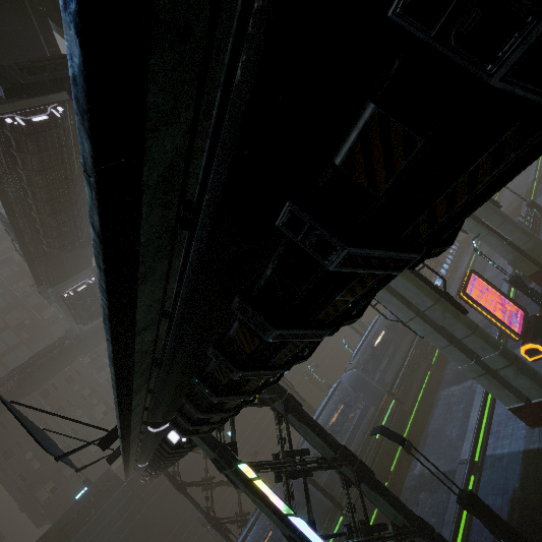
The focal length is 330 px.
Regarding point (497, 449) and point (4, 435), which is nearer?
point (497, 449)

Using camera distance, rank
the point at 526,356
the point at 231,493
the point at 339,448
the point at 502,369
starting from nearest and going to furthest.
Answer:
the point at 339,448
the point at 502,369
the point at 526,356
the point at 231,493

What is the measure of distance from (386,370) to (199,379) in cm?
2549

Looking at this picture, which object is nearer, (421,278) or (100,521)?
(421,278)

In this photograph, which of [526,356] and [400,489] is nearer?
[526,356]

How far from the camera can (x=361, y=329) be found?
32313 millimetres

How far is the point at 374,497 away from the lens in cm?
1080

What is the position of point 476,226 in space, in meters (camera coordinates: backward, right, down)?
(-21.40, 13.07, -2.83)

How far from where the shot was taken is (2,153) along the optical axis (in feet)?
59.9

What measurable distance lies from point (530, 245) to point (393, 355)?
1248 cm

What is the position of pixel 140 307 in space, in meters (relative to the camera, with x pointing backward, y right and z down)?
(-3.91, -1.60, 0.45)

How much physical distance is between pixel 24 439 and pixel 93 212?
47.1 meters

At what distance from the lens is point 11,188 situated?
20.6m

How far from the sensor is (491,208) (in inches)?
804

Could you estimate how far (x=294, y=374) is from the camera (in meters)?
40.9

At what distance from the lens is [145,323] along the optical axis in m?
4.54

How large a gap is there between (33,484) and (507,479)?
4285 cm

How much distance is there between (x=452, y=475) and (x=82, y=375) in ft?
141

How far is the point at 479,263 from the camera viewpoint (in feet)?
121

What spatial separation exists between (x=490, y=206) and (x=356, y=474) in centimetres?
1797

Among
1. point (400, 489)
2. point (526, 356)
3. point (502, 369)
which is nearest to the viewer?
point (502, 369)

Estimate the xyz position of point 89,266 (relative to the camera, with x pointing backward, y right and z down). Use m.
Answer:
(-32.63, -18.64, -0.38)

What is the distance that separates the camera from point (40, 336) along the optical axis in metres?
43.2
